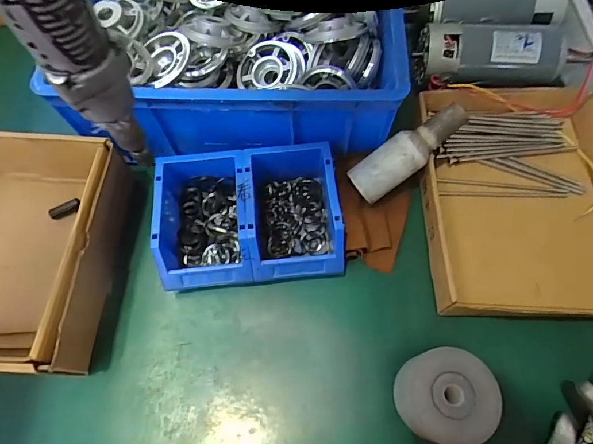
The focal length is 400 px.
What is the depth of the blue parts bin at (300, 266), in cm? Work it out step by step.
Endpoints: (294, 145), (294, 278)
True span ≈ 16.7 cm
Span in pixels = 278 − 145 = 133 px
Distance from the camera = focal length × true span ÷ span in pixels = 400 × 16.7 ÷ 133 = 50.2 cm
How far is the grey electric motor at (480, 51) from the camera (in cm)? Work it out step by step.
Endpoints: (413, 54), (565, 58)
True span ≈ 20.7 cm
Span in pixels = √((565 − 413)² + (58 − 54)²) = 152 px
Distance from the camera = focal length × true span ÷ span in pixels = 400 × 20.7 ÷ 152 = 54.5 cm
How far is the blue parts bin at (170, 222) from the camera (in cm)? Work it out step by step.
Endpoints: (202, 153), (202, 287)
True span ≈ 16.6 cm
Span in pixels = 287 − 153 = 134 px
Distance from the camera = focal length × true span ÷ span in pixels = 400 × 16.6 ÷ 134 = 49.6 cm
